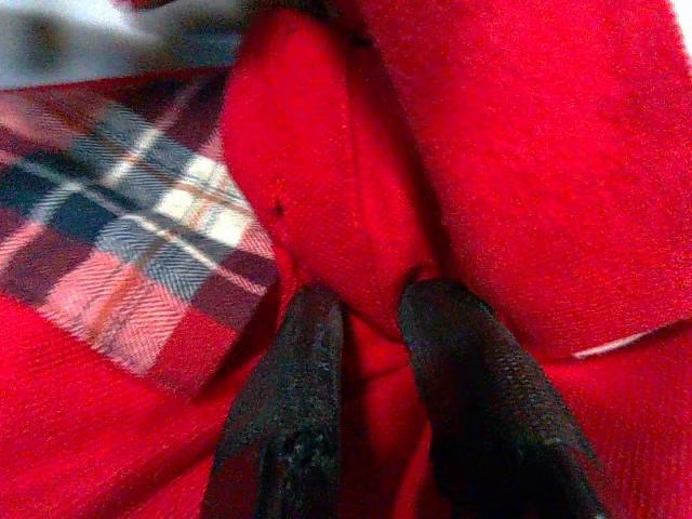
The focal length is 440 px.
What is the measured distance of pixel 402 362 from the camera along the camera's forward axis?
9.8 cm

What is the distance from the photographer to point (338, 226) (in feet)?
0.285

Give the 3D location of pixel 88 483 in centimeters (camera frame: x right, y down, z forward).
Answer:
(-4.6, 4.1, 7.7)

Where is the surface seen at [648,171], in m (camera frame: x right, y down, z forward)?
(0.050, -0.014, 0.072)

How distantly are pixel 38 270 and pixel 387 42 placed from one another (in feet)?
0.250

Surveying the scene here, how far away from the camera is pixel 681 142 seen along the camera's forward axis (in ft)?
0.235

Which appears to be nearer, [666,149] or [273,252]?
[666,149]

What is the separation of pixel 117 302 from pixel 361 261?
4.8cm

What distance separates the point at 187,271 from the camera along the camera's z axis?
0.090m

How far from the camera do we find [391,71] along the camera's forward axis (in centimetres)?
7.1

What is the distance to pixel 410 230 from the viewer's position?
88 millimetres

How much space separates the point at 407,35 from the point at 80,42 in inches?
4.92

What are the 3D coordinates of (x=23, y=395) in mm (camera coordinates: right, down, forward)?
(-59, 26, 78)

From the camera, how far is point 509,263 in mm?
77

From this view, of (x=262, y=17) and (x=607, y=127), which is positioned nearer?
(x=607, y=127)

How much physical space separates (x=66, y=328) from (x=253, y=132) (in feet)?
0.174

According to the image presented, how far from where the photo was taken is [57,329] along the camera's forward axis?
0.266 ft

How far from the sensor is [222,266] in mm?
94

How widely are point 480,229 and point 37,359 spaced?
84mm

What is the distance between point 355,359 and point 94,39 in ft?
0.440
